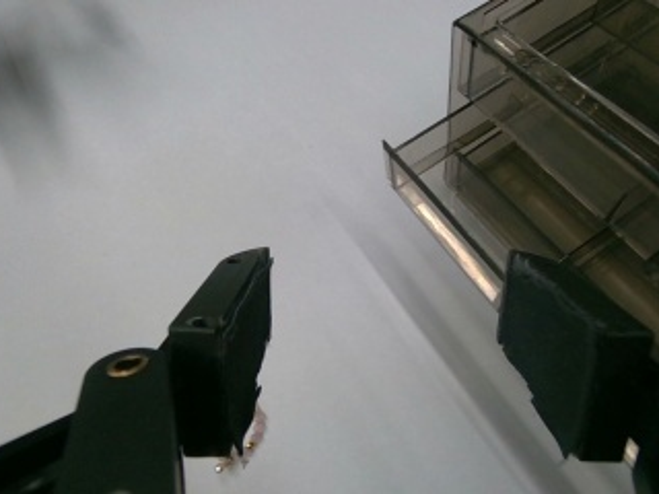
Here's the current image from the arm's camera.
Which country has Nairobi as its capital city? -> Kenya
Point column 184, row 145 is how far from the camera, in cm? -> Approx. 30.2 cm
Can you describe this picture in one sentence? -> A robot gripper's two black fingers are spread open above a white surface, with a see-through smoky plastic drawer unit on the right and a small shiny item partly hidden behind the left finger.
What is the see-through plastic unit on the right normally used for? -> Storing small items
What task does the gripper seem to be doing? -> Opening or closing a drawer
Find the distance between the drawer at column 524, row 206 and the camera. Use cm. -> Approx. 19.2 cm
